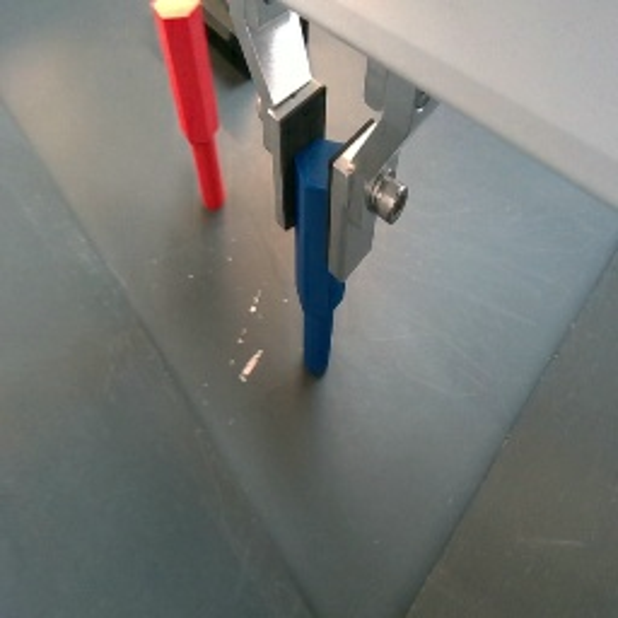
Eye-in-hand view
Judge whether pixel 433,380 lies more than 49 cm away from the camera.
no
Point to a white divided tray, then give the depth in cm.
This image doesn't seem to have a white divided tray in it.
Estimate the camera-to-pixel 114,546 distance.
approx. 12.9 cm
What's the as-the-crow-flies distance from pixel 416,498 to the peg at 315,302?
approx. 8.9 cm
